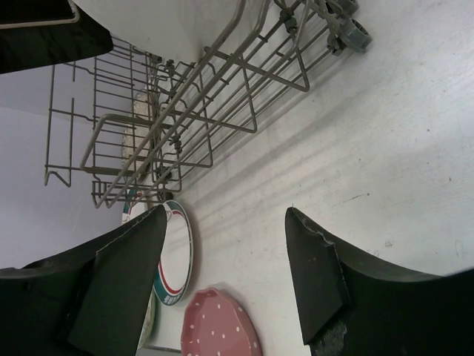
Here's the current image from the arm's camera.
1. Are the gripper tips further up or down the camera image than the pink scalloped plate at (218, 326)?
up
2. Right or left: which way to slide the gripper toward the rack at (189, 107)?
left
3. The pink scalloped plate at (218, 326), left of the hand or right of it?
left
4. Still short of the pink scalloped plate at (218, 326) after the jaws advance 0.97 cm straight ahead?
yes
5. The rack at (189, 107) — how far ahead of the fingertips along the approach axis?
6.3 in
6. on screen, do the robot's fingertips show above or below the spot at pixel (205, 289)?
above
